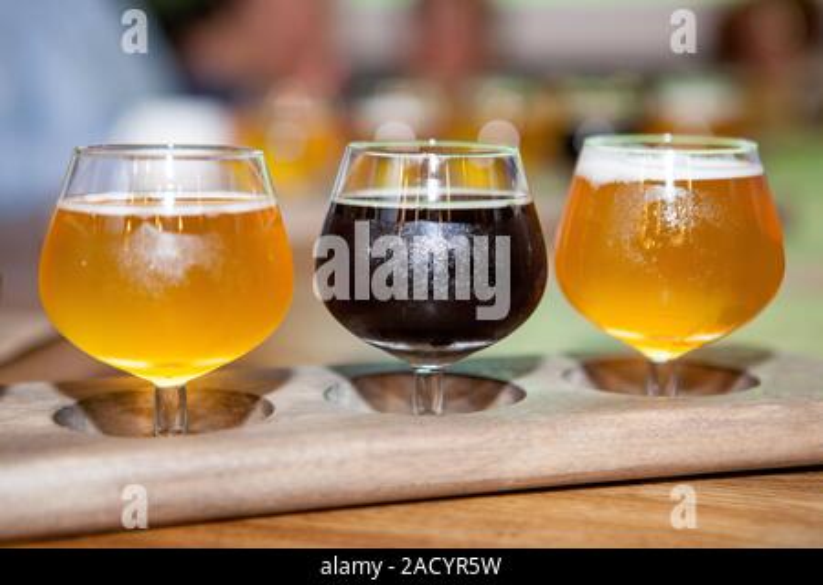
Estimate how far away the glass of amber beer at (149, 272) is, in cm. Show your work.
Edges: (164, 144), (164, 434)
Real size ≈ 7.8 cm
Size in pixels = 434 − 144 = 290 px
Focal length ≈ 1260 px
Distance from the camera = focal length × real size ÷ size in pixels = 1260 × 7.8 ÷ 290 = 33.9 cm
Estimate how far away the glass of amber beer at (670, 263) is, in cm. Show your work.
Edges: (668, 133), (668, 396)
Real size ≈ 8.0 cm
Size in pixels = 396 − 133 = 263 px
Distance from the camera = focal length × real size ÷ size in pixels = 1260 × 8.0 ÷ 263 = 38.3 cm
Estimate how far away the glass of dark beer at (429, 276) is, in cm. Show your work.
Edges: (429, 140), (429, 414)
Real size ≈ 7.8 cm
Size in pixels = 414 − 140 = 274 px
Distance from the camera = focal length × real size ÷ size in pixels = 1260 × 7.8 ÷ 274 = 35.9 cm
